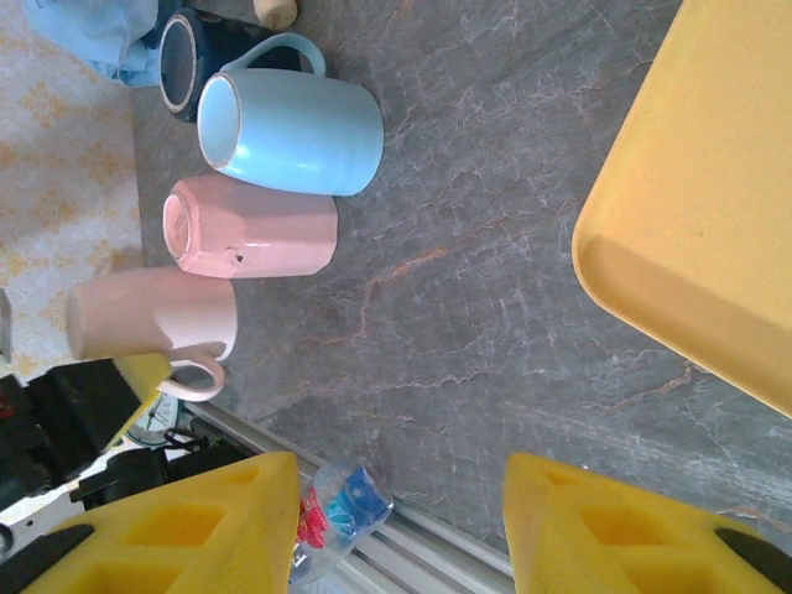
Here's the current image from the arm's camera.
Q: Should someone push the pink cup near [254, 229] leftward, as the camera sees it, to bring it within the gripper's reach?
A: no
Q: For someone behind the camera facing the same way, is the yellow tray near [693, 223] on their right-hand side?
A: yes
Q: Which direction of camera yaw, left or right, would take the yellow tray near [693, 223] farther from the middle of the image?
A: left
